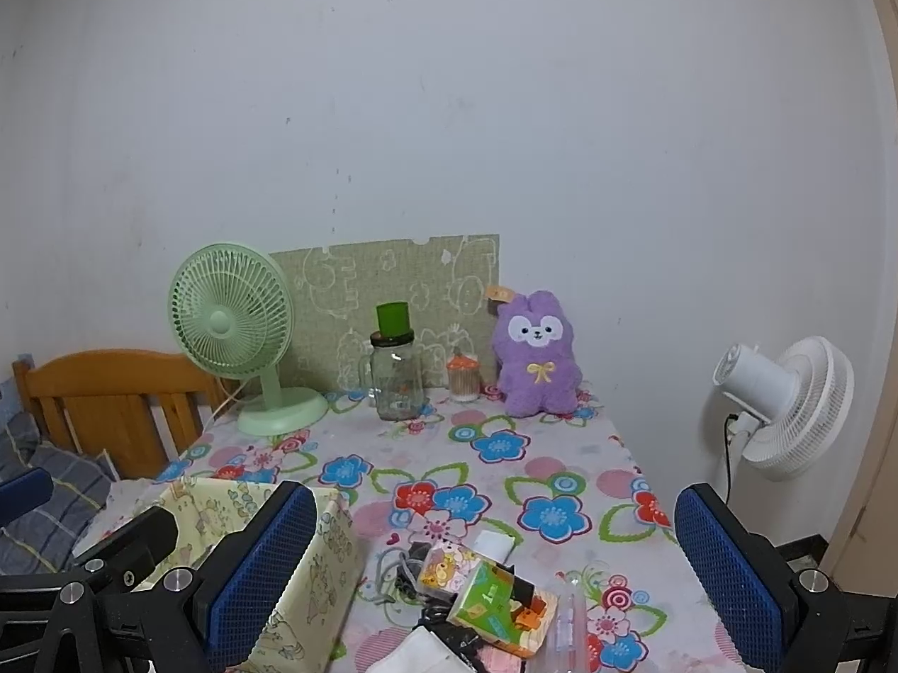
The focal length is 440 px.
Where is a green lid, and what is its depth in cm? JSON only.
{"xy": [393, 316], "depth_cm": 65.8}
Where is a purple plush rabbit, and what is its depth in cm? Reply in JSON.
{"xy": [539, 377], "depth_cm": 68.5}
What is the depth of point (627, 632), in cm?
30.1
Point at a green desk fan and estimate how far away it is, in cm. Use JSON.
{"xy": [232, 303], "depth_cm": 54.1}
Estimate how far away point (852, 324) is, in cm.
81.7
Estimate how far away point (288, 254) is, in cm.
74.3
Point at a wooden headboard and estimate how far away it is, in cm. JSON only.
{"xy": [125, 377], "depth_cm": 76.3}
